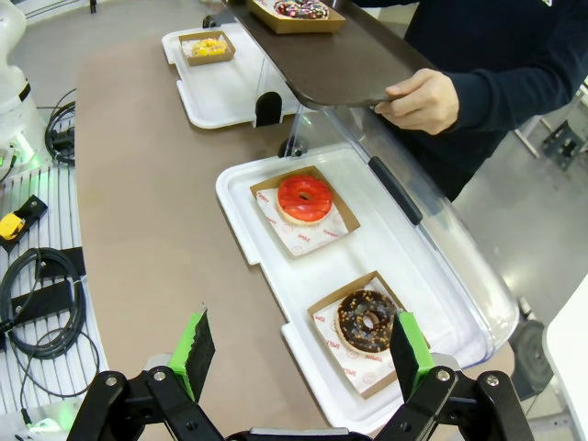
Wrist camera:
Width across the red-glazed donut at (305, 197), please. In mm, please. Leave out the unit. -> 87
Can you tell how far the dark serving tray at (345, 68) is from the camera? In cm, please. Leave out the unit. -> 43
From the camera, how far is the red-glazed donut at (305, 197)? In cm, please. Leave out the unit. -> 53
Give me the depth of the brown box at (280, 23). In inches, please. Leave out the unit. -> 17
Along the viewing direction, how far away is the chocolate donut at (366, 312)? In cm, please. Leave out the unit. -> 44
